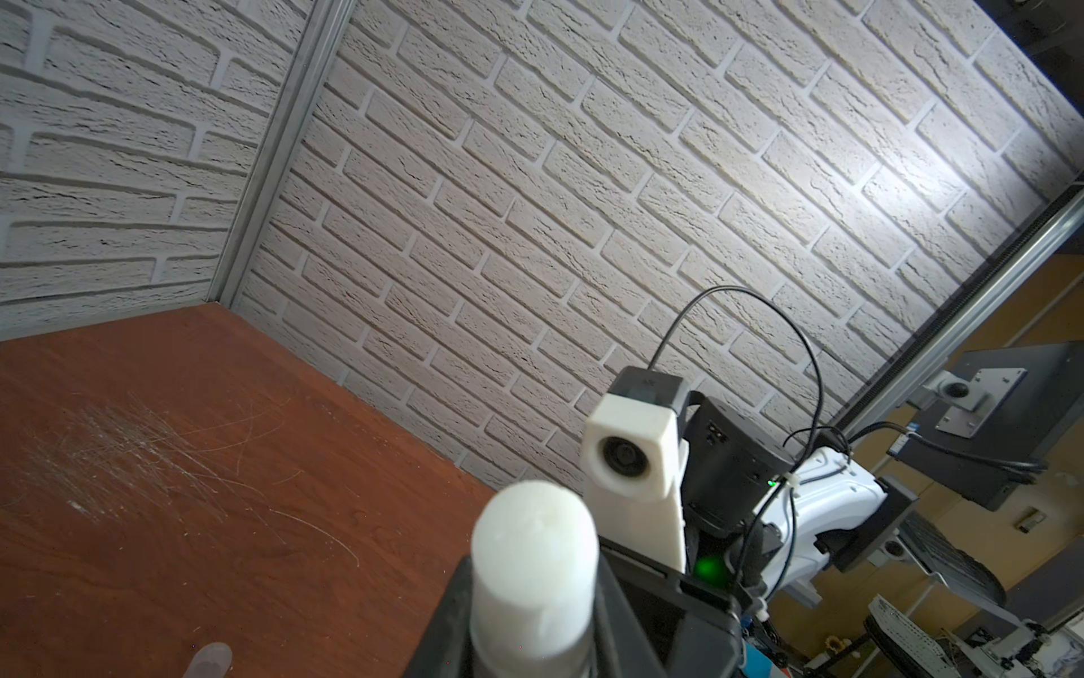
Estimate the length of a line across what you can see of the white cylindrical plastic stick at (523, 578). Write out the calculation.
Actual size ≈ 2.4 cm
Edges: (472, 578), (595, 579)
Size in pixels = √((595 - 472)² + (579 - 578)²) = 123 px
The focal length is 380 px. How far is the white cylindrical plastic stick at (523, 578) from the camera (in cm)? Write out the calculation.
Depth = focal length × actual size / size in pixels = 380 × 2.4 / 123 = 7.4 cm
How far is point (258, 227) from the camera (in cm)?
64.5
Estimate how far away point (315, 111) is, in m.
0.60
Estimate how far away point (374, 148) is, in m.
0.61
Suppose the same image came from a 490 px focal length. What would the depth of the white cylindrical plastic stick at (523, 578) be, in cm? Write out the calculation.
Depth = focal length × actual size / size in pixels = 490 × 2.4 / 123 = 9.6 cm
